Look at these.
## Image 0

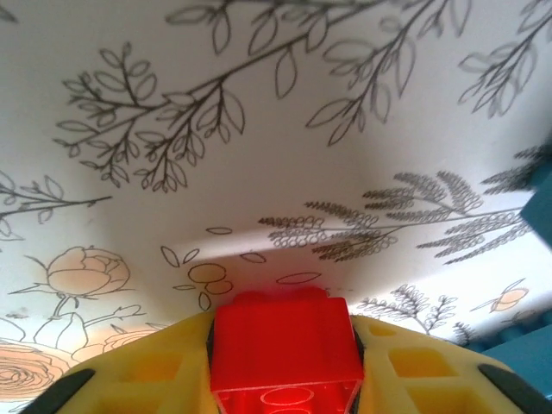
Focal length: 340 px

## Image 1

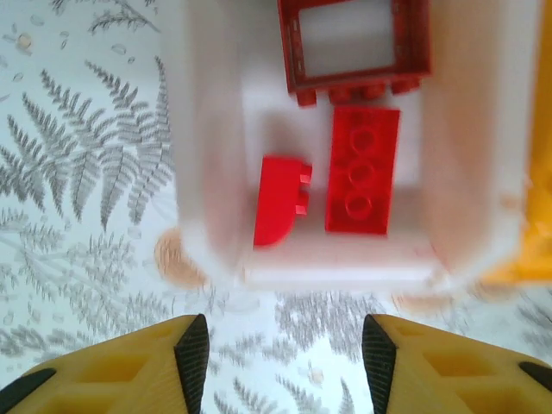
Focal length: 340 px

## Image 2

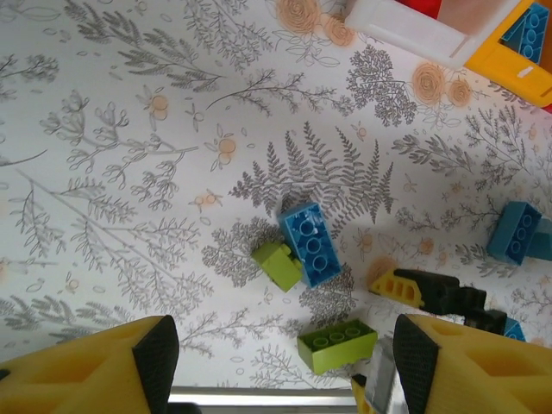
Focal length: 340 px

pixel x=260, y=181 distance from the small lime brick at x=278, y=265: 7.0cm
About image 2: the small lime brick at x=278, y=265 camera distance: 25.4cm
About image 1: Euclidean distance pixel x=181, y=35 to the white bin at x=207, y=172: 4.9cm
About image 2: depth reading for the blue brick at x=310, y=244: 28.0cm
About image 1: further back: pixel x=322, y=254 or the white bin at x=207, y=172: pixel x=322, y=254
